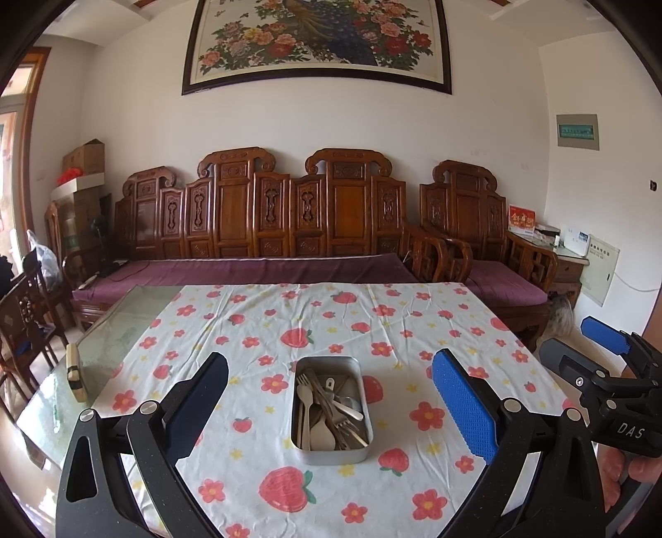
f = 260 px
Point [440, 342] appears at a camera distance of 60 cm.
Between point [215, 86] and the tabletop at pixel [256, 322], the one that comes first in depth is the tabletop at pixel [256, 322].
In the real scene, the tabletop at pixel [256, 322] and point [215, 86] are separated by 155 cm, point to point.
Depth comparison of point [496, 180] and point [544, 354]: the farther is point [496, 180].
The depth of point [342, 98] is 126 cm.
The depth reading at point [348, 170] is 141 cm.
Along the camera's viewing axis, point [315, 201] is 145 cm out.
